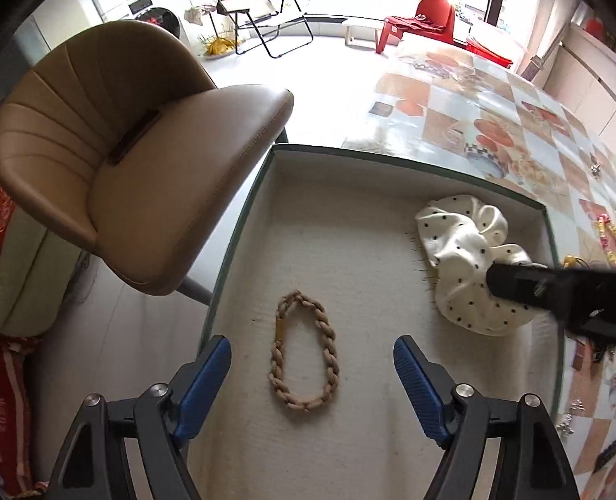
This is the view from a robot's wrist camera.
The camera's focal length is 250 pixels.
**What's the z-distance of pixel (429,124) from the camera (inches)? Reply in plain English.**
Estimated at 8.3 in.

**Depth estimate for pixel (160,338), please. Give it in inches. Reply in plain English.**
That's 27.8 in.

**What's the distance to pixel (214,198) from the camera position (inches)? Reply in plain English.**
It's roughly 14.4 in from the lens.

**What distance is pixel (368,449) from the camera at (inches)? Reply in plain English.**
It's 4.2 in away.

**How far does pixel (501,324) lie from the point of view of this shot (inches)? Reply in plain English.**
The camera is 4.4 in from pixel (501,324).

**What is the distance between the camera and pixel (316,179) (inches)? Reply in plain English.**
About 6.8 in from the camera.

**How much distance separates the camera from pixel (375,378) (inches)? Reply in plain English.**
Around 4.9 in.

